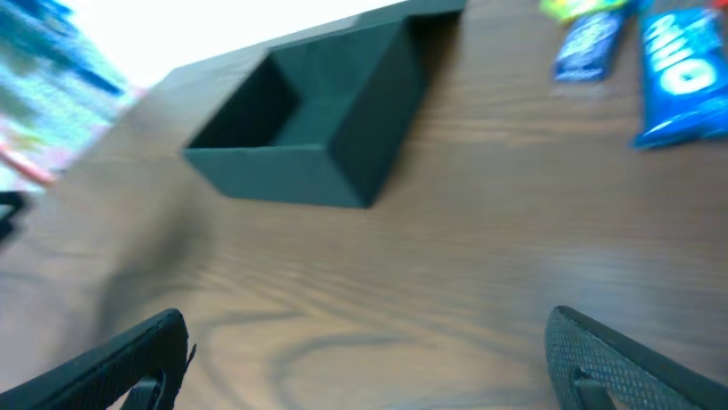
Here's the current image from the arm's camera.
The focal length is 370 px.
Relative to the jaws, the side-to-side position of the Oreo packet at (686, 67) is 20.7 cm to the right.
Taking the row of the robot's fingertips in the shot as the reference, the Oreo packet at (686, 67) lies above it.
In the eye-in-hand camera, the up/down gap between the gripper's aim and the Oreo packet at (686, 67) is 5.3 cm up.
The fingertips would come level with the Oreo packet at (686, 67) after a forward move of 17.8 cm.
